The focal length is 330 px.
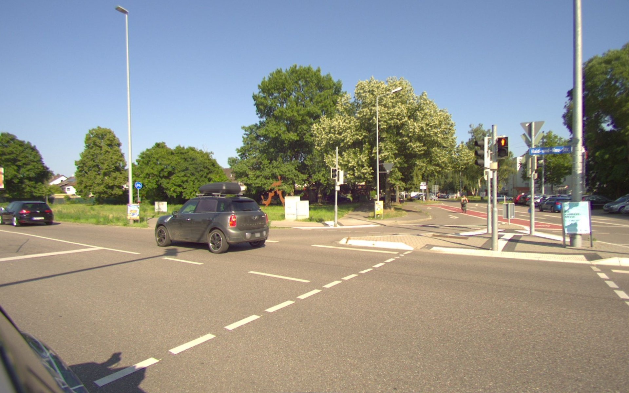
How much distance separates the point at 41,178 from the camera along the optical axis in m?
73.6

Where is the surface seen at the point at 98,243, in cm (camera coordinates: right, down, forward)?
(-712, 158, 1102)

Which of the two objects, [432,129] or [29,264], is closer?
[29,264]

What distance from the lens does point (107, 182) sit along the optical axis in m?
61.3

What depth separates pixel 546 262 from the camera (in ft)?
24.7

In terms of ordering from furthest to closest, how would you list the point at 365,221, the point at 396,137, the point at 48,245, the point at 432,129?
the point at 396,137 > the point at 432,129 > the point at 365,221 > the point at 48,245

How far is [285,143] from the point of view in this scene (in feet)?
149

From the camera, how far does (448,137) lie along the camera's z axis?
2678 centimetres

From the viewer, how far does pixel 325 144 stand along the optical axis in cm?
2910

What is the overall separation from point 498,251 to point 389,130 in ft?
61.8

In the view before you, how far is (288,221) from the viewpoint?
30.2 feet

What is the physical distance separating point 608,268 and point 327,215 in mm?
18977

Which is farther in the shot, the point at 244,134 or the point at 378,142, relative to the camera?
the point at 244,134

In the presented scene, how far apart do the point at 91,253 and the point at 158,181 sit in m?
47.1

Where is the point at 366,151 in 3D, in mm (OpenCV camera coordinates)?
(4589, -3441, 26414)

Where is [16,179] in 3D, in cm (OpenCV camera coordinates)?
(-6024, -321, 6728)

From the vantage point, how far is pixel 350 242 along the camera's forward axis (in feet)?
35.4

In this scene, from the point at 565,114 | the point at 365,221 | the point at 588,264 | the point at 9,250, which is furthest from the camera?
the point at 565,114

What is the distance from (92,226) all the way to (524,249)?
2103 centimetres

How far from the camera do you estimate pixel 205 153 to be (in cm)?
6245

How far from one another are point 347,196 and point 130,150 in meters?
46.1

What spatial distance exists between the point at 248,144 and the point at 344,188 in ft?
74.3

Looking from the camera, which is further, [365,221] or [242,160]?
[242,160]
